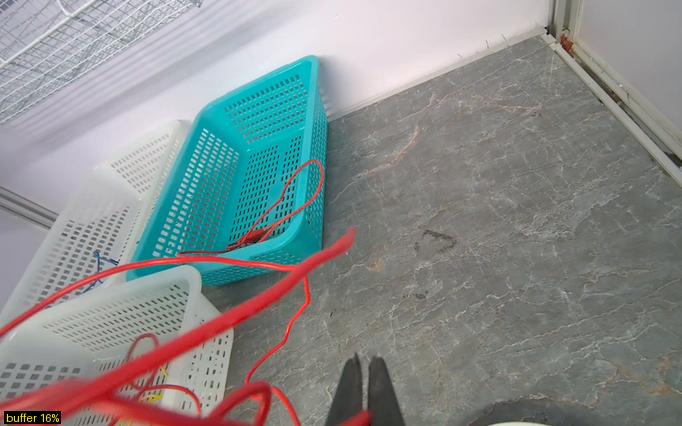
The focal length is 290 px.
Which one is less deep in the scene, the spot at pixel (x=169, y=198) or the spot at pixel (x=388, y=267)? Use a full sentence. Between the spot at pixel (x=169, y=198) and the spot at pixel (x=388, y=267), the one closer to the camera is the spot at pixel (x=388, y=267).
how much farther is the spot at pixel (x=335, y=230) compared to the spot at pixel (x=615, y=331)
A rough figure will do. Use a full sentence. The difference in camera distance, the spot at pixel (x=335, y=230) minus the spot at pixel (x=615, y=331), is 190 mm.
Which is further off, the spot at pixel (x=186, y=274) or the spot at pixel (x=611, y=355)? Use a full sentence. From the camera's viewpoint, the farther of the spot at pixel (x=186, y=274) and the spot at pixel (x=611, y=355) is the spot at pixel (x=186, y=274).
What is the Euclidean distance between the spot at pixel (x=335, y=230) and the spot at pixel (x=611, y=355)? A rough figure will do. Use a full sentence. As the crow flies, the spot at pixel (x=335, y=230) to the spot at pixel (x=611, y=355) is 310 mm.
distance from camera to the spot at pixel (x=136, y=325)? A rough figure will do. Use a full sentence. The spot at pixel (x=136, y=325) is at a depth of 421 mm.
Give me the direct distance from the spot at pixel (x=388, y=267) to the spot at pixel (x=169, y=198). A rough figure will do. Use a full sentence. A string stretched from the spot at pixel (x=388, y=267) to the spot at pixel (x=169, y=198) would measure 346 mm.
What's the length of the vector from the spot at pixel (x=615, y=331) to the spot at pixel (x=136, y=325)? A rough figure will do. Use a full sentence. The distance of the spot at pixel (x=615, y=331) from the spot at pixel (x=136, y=325) is about 540 mm.
